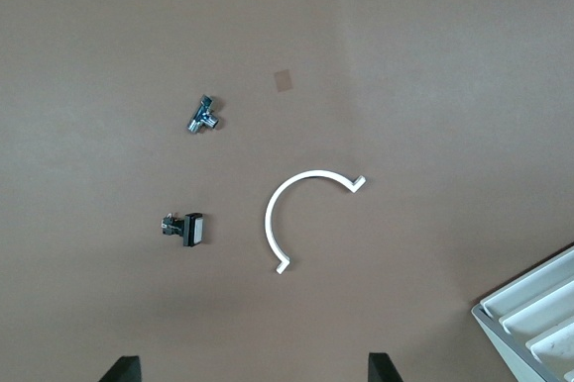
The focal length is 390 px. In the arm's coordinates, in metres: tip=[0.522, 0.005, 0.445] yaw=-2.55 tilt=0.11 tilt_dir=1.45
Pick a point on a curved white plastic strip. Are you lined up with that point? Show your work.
Curved white plastic strip: pixel (353, 185)
Going straight down, the gripper lands at: (294, 207)
Offset right in the picture ≈ 0.090 m
Offset up in the picture ≈ 0.035 m
Picture right, in the arm's axes = (cos(yaw), sin(yaw)) = (cos(-2.55), sin(-2.55)) = (-0.830, -0.558)
Picture up, in the arm's axes = (-sin(yaw), cos(yaw)) = (0.558, -0.830)
Move = offset right * picture right + offset up * picture up = 0.090 * (-0.830, -0.558) + 0.035 * (0.558, -0.830) = (-0.055, -0.079) m
New position = tip + move = (0.522, 0.005) + (-0.055, -0.079) = (0.467, -0.074) m
Length of the move = sqrt((-0.055)^2 + (-0.079)^2) = 0.096 m
Lined up (within 0.02 m)? 0.096 >= 0.02, so no
